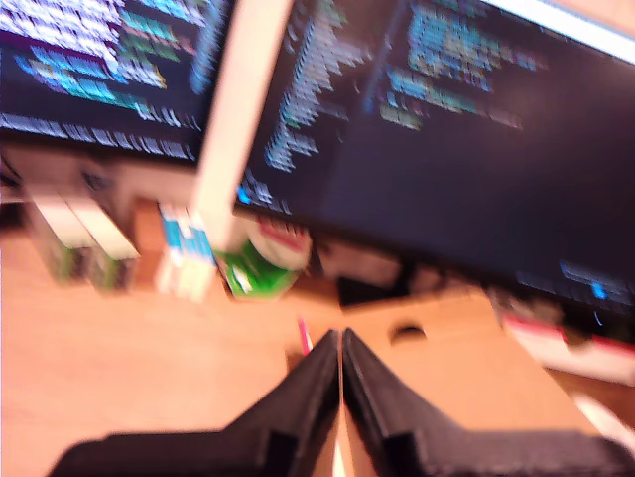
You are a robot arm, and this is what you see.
distance from camera to the point at (63, 48)	41.6 centimetres
Distance (the point at (298, 168), the point at (558, 117))	30.2 centimetres
3D distance between the point at (63, 48) and the point at (566, 54)	51.3 centimetres
depth reading for the point at (612, 196)	55.1 centimetres
true distance the point at (612, 196) to the point at (129, 235)	59.8 centimetres
the point at (616, 375) depth estimate	52.5 centimetres
